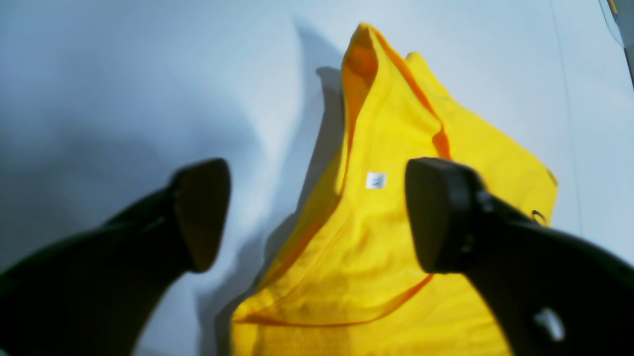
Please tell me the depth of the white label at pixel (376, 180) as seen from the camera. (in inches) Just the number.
7.1
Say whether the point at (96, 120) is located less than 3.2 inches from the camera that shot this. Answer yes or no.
no
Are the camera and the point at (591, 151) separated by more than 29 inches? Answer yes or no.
no
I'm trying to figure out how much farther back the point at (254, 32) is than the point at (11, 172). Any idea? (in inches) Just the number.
2.1
